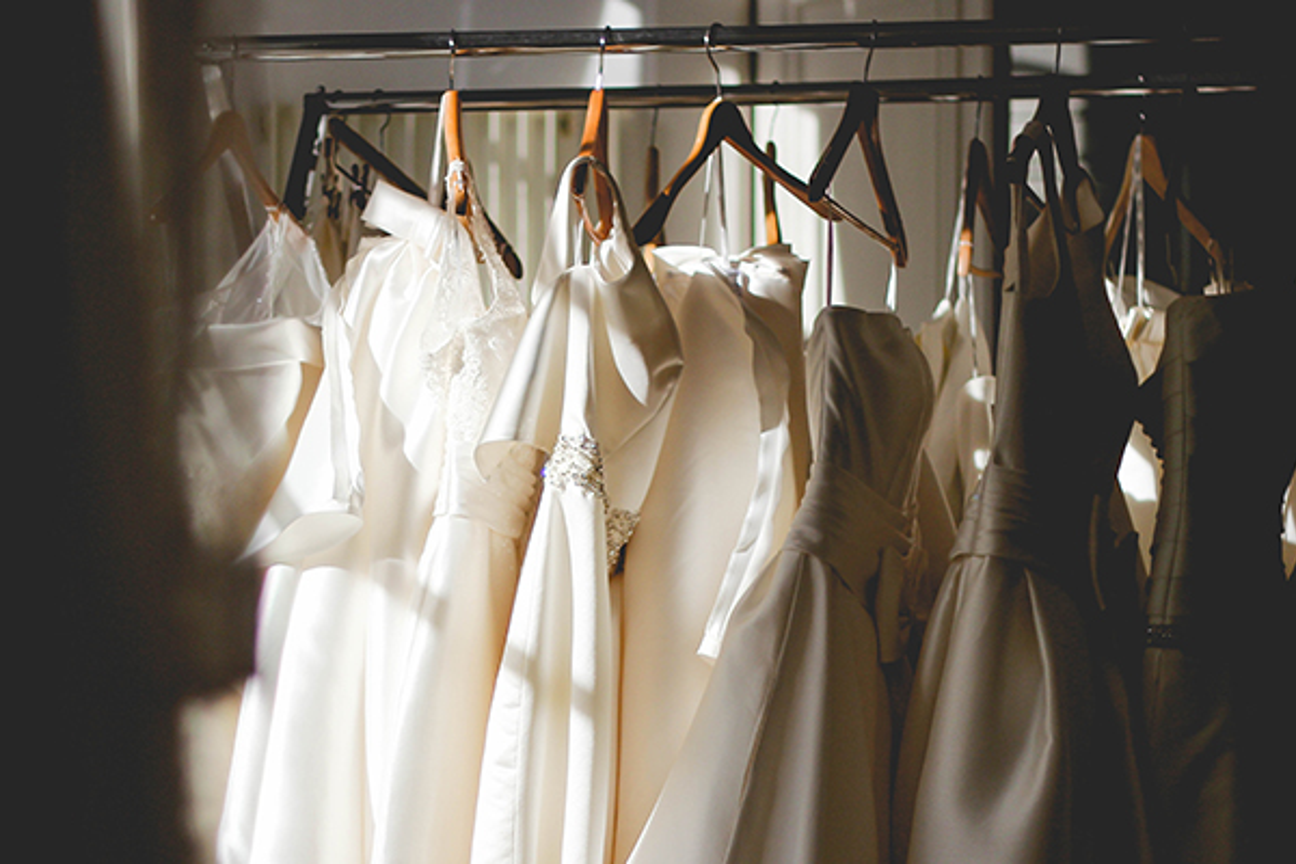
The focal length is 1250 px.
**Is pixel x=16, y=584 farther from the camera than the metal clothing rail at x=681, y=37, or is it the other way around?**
metal clothing rail at x=681, y=37

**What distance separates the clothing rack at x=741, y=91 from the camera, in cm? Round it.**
172

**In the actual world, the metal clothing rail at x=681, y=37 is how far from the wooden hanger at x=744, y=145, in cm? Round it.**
17

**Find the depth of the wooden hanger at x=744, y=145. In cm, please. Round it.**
159

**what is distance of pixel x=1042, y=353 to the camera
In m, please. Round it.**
1.33

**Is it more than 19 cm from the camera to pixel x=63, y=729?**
Yes

